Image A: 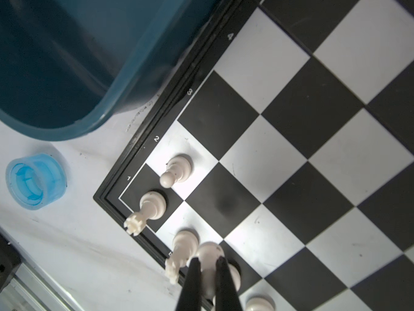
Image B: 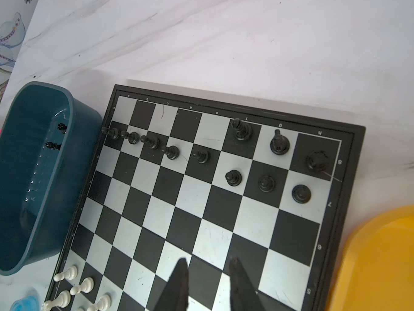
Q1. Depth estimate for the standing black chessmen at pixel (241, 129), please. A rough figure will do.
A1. Estimated at 0.20 metres.

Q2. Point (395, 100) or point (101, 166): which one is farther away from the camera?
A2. point (101, 166)

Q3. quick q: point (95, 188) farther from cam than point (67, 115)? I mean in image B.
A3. No

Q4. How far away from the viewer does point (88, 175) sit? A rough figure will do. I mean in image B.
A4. The camera is 0.30 metres from point (88, 175).

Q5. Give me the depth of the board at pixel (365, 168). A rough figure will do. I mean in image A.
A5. The camera is 0.11 metres from the board at pixel (365, 168).

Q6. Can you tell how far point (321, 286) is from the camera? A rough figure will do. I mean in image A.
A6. That's 0.13 metres.

